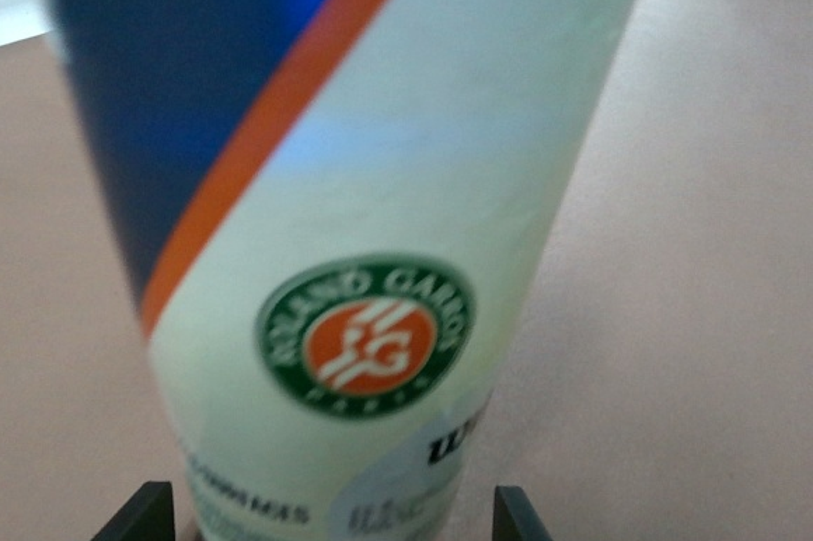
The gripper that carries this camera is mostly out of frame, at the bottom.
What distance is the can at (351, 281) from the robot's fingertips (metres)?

My estimate: 0.124 m.

